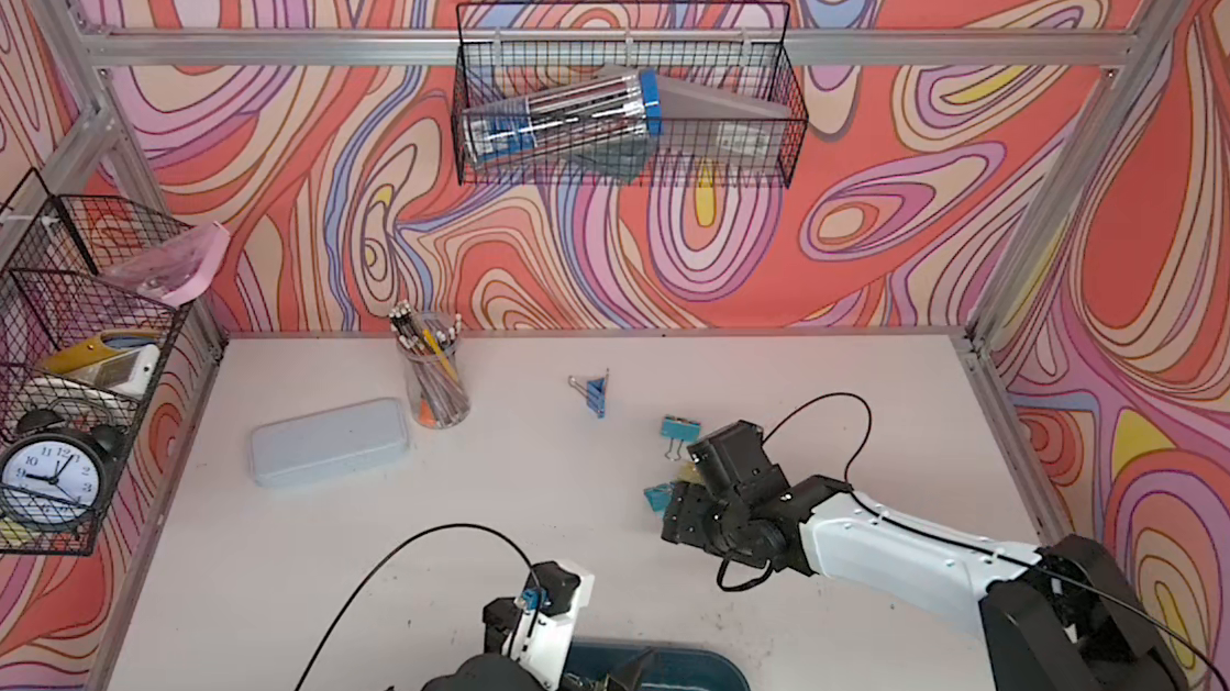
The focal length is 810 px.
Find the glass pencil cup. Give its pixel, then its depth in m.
(438, 376), 1.054 m
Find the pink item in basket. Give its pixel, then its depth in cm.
(175, 269), 78.5 cm
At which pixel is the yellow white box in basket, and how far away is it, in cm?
(123, 359), 75.9 cm
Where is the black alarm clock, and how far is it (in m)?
(53, 477), 0.690 m
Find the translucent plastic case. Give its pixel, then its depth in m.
(330, 442), 1.086 m
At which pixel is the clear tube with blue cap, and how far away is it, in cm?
(622, 107), 79.6 cm
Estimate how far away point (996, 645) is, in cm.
49.0
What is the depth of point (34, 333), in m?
0.81
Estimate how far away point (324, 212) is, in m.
1.10
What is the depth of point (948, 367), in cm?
120.1
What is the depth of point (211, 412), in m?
1.16
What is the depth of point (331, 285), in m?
1.20
